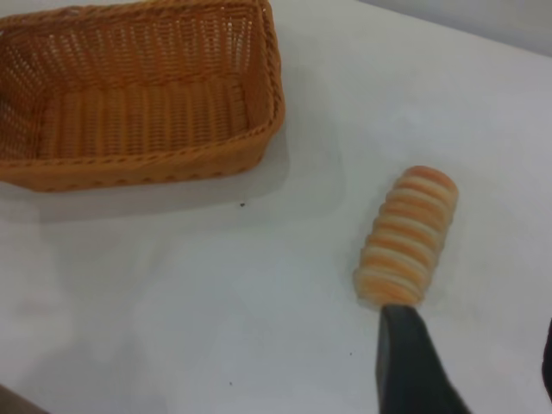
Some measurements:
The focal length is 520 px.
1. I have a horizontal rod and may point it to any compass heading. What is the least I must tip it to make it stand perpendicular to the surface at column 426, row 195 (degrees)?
86°.
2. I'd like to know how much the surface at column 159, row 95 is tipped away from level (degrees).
1°.
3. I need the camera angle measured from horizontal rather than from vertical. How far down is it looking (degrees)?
59°.
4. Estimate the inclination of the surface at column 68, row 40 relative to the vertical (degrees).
4°.
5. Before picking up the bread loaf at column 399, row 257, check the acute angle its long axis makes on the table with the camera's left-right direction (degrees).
64°.
